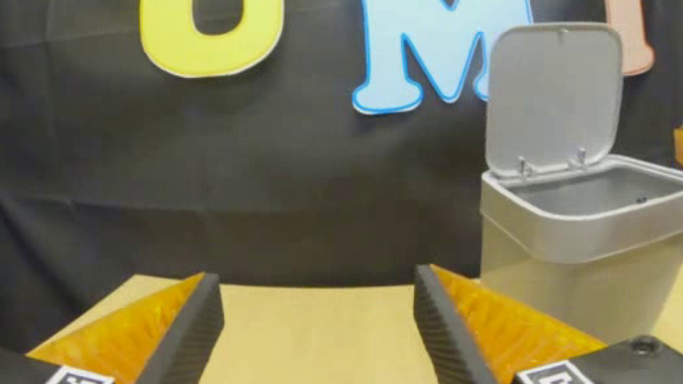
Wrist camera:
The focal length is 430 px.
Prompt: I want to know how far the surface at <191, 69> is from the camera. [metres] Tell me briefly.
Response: The scene depth at the surface at <191, 69> is 0.761 meters.

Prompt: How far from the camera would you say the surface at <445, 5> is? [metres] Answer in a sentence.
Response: The surface at <445, 5> lies at roughly 0.715 meters from the camera.

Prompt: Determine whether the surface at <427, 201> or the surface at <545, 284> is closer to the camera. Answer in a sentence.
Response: Comparing the surface at <427, 201> and the surface at <545, 284>, the smaller distance from the camera belongs to the surface at <545, 284>.

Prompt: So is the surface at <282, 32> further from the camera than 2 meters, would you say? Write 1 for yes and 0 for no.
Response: 0

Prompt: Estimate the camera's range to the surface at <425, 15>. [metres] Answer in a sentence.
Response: By my estimate, the surface at <425, 15> is 0.720 meters from the camera.

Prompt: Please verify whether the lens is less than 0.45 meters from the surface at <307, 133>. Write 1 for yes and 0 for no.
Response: 0

